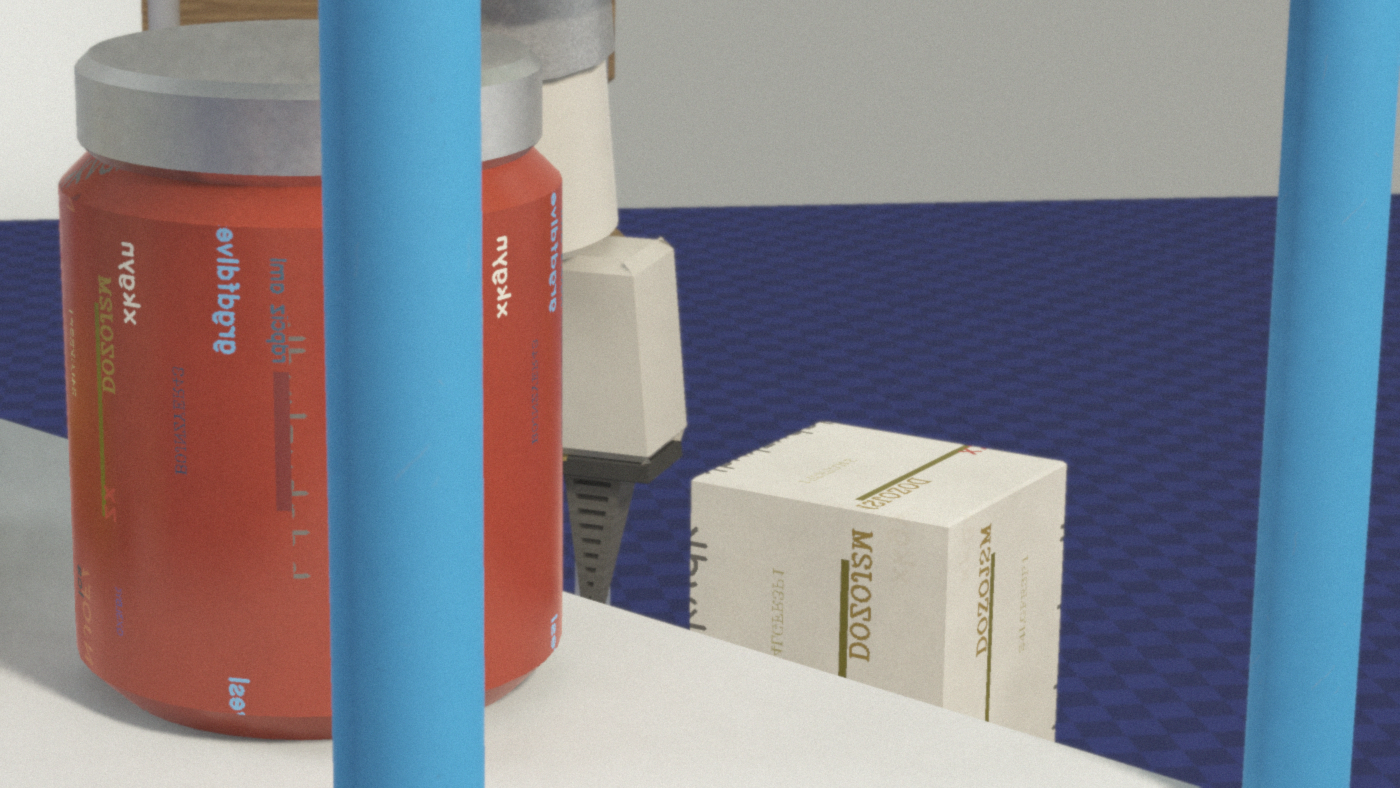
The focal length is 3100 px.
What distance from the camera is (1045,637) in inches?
32.07

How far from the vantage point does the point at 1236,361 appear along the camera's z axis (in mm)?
4259

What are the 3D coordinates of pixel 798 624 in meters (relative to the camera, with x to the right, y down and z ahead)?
(0.025, 0.058, 0.783)

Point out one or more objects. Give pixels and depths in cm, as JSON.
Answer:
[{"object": "jar", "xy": [246, 380], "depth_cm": 45.0}]

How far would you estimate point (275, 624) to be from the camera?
18.07 inches

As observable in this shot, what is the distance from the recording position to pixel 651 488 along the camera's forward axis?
362.8cm

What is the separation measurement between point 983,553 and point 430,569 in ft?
1.603

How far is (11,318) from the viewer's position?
173.84 inches

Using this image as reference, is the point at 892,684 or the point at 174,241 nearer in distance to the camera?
the point at 174,241

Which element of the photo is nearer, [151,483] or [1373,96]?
[1373,96]

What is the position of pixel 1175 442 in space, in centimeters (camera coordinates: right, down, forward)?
(59.0, 6.0, 385.1)

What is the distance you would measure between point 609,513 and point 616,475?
18mm

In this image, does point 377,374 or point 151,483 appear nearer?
point 377,374

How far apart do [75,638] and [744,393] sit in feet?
11.642

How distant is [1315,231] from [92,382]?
0.181 m

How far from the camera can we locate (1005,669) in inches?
31.32

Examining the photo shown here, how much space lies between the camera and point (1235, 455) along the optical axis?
3.797 meters

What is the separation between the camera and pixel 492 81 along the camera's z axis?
0.458 metres
